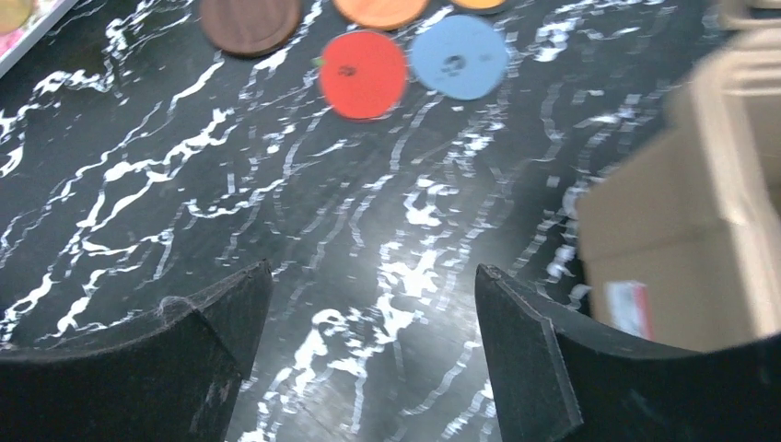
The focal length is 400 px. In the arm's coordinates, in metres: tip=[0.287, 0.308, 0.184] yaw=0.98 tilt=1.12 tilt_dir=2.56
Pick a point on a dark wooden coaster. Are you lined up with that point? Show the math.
Dark wooden coaster: pixel (248, 27)
Spot straight below the gripper: (382, 300)
Gap right in the image ≈ -0.120 m
Gap up in the image ≈ 0.243 m
Image right, in the arm's axes = (cos(yaw), sin(yaw)) = (cos(0.98), sin(0.98)) = (0.557, 0.830)
Image up, in the arm's axes = (-sin(yaw), cos(yaw)) = (-0.830, 0.557)
Move = gap right * image right + gap up * image up = -0.120 * (0.557, 0.830) + 0.243 * (-0.830, 0.557) = (-0.269, 0.036) m
Target = tip + move = (0.287, 0.308) + (-0.269, 0.036) = (0.018, 0.344) m
Length of the move = sqrt((-0.269)^2 + 0.036^2) = 0.271 m
Lined up (within 0.02 m)? 0.271 >= 0.02, so no
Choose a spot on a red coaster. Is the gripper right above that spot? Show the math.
Red coaster: pixel (365, 60)
Spot straight below the gripper: (382, 300)
Gap right in the image ≈ -0.014 m
Gap up in the image ≈ 0.210 m
Image right, in the arm's axes = (cos(yaw), sin(yaw)) = (cos(0.98), sin(0.98)) = (0.557, 0.830)
Image up, in the arm's axes = (-sin(yaw), cos(yaw)) = (-0.830, 0.557)
Move = gap right * image right + gap up * image up = -0.014 * (0.557, 0.830) + 0.210 * (-0.830, 0.557) = (-0.182, 0.105) m
Target = tip + move = (0.287, 0.308) + (-0.182, 0.105) = (0.105, 0.413) m
Length of the move = sqrt((-0.182)^2 + 0.105^2) = 0.210 m
Lined up (within 0.02 m)? 0.210 >= 0.02, so no
